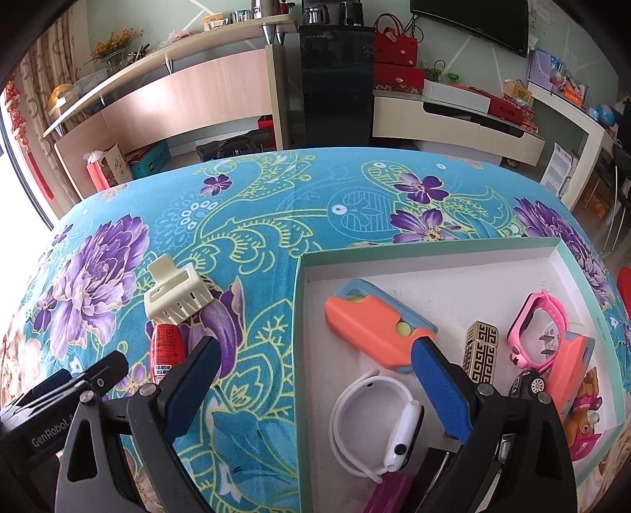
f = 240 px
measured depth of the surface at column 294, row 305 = 0.14 m
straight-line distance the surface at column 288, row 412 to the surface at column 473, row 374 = 0.12 m
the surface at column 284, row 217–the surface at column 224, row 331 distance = 0.12 m
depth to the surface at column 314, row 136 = 1.06 m
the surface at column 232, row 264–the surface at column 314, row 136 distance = 1.09 m
